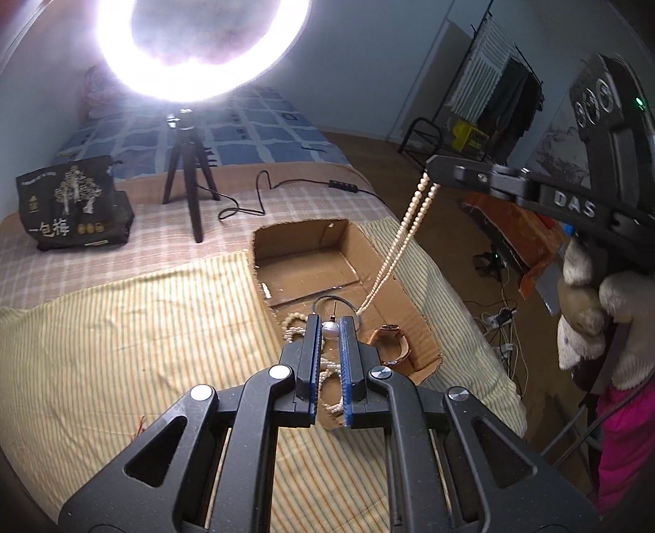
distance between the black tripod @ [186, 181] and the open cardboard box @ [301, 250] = 21.1 cm.
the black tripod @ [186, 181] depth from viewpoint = 32.0 cm.
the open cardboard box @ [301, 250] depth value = 39.7 cm.
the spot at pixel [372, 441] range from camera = 24.1 cm.
